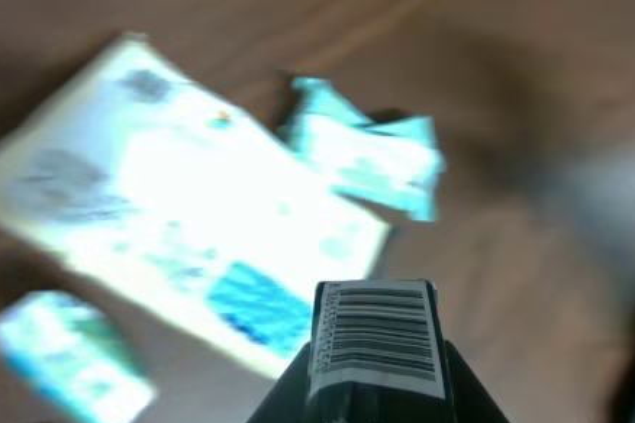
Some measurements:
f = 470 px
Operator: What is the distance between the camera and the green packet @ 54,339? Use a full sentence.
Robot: In camera coordinates, the green packet @ 54,339 has a depth of 0.213 m.
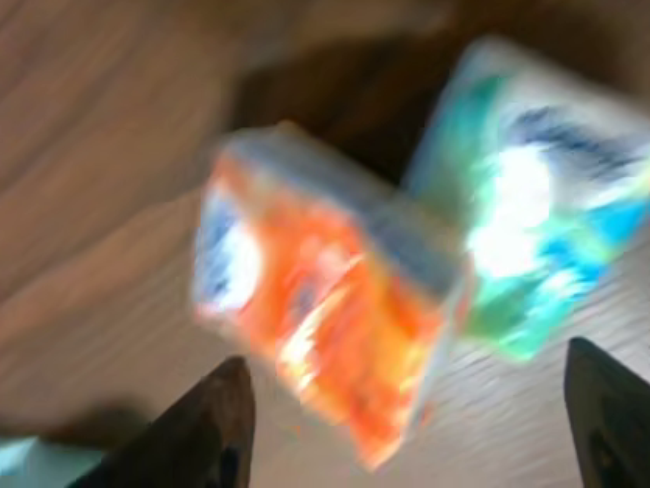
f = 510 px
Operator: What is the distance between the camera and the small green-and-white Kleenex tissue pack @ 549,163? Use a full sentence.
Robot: In camera coordinates, the small green-and-white Kleenex tissue pack @ 549,163 has a depth of 0.112 m.
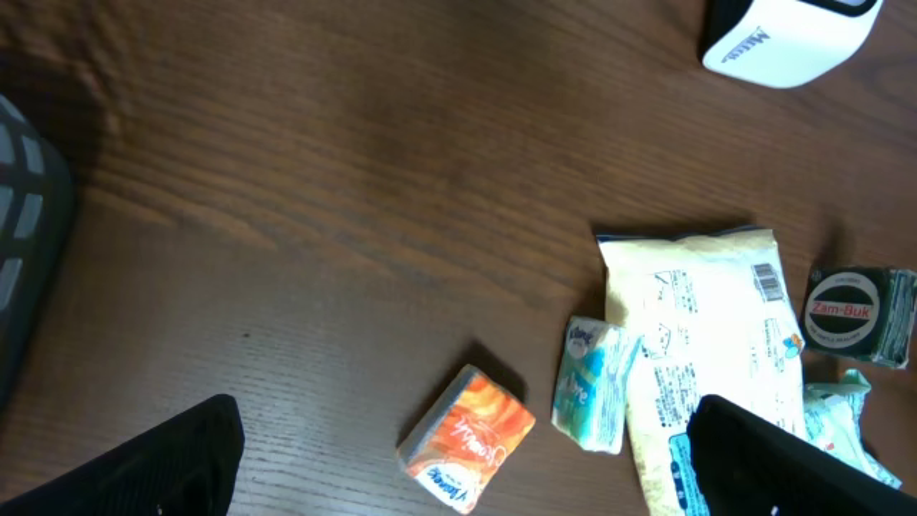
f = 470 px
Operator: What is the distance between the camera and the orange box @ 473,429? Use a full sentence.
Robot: In camera coordinates, the orange box @ 473,429 has a depth of 0.275 m.
